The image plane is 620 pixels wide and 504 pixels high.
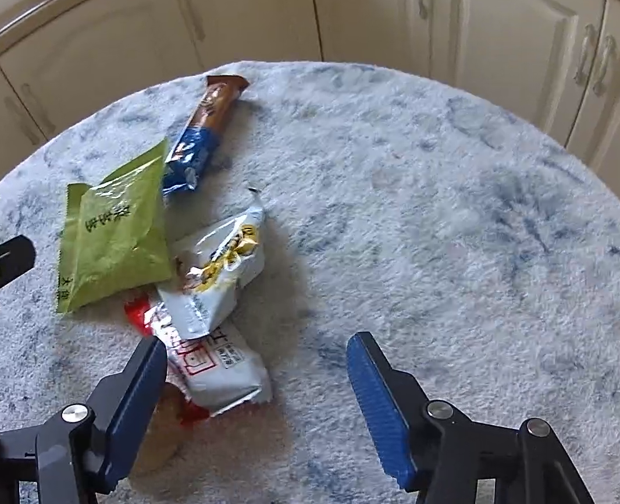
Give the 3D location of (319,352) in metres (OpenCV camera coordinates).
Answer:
(0.004, 0.035, 0.123)

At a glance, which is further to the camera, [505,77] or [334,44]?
[334,44]

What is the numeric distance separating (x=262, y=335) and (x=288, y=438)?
0.129 ft

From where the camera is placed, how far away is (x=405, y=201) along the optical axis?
0.513 ft

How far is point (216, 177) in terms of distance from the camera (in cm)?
17.9

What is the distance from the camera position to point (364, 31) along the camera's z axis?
2.830ft

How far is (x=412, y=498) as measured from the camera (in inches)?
3.57

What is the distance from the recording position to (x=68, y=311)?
5.41 inches

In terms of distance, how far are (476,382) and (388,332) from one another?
0.122ft

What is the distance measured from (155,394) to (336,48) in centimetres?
112.8

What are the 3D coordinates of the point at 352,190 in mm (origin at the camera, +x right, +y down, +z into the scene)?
(20, -28, 164)

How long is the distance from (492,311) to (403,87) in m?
0.153

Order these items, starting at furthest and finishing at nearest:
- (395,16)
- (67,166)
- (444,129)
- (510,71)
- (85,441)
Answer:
1. (395,16)
2. (510,71)
3. (67,166)
4. (444,129)
5. (85,441)

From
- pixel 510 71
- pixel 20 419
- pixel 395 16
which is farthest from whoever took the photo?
pixel 395 16

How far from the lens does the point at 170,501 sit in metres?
0.094

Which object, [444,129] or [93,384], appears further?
[444,129]

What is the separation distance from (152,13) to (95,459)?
0.853 meters

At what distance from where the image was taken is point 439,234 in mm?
145

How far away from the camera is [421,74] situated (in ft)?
2.758

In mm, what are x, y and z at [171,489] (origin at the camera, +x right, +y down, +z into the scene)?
(-44, 82, 97)

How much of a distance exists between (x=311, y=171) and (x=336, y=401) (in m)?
0.108

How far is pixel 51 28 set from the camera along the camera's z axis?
0.472 meters

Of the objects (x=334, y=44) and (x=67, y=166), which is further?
(x=334, y=44)
